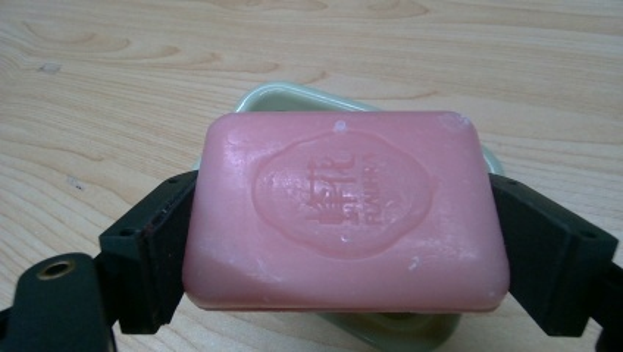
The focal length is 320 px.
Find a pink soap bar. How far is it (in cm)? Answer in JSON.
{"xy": [346, 210], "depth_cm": 7.3}
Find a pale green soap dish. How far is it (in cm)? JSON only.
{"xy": [309, 100], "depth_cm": 15.2}
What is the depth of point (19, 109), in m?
0.244
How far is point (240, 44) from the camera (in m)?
0.222
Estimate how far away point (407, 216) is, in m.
0.072
